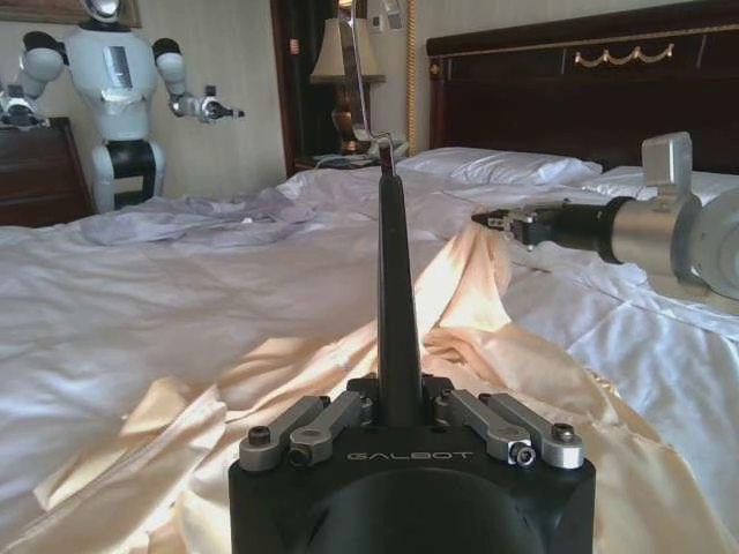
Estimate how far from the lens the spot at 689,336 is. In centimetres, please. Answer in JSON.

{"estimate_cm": 67.7}

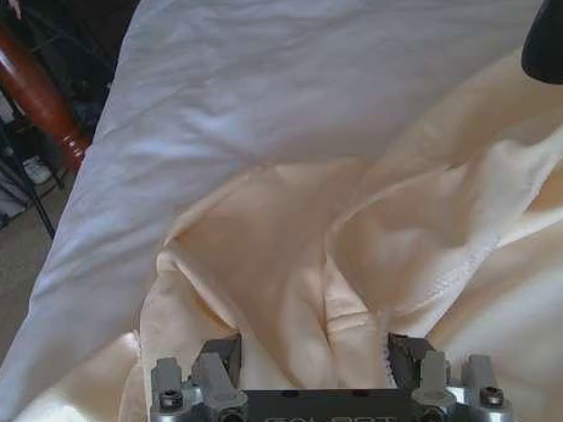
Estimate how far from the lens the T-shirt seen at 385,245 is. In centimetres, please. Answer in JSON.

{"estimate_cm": 26.4}

